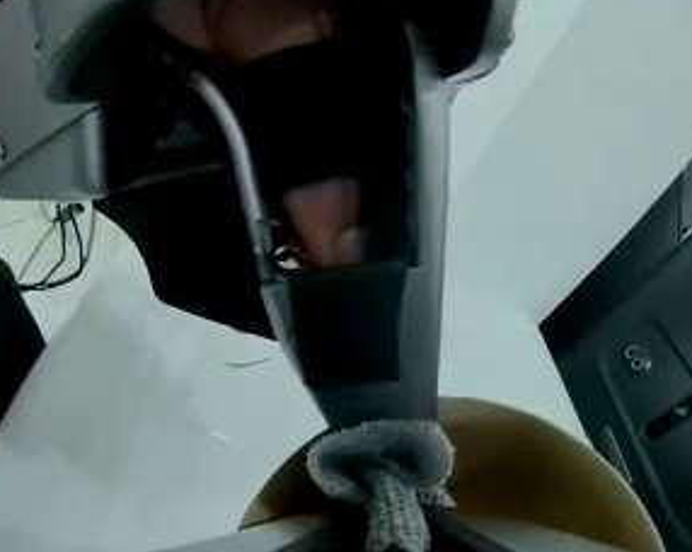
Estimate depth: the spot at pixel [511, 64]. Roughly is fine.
343mm
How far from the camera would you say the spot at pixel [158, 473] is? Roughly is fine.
209mm
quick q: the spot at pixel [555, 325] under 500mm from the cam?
No
